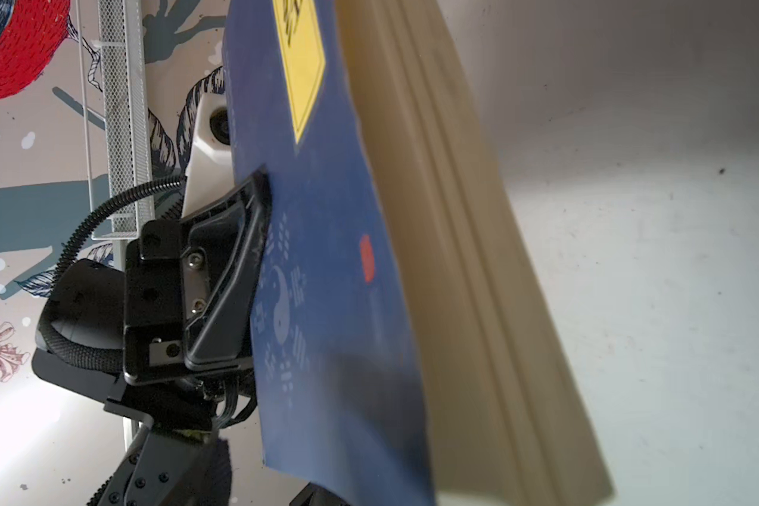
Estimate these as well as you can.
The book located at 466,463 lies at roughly 5.7 centimeters from the camera.
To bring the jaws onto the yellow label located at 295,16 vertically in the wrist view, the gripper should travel 8.6 centimeters up.
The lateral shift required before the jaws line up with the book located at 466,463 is 1.8 centimeters right.
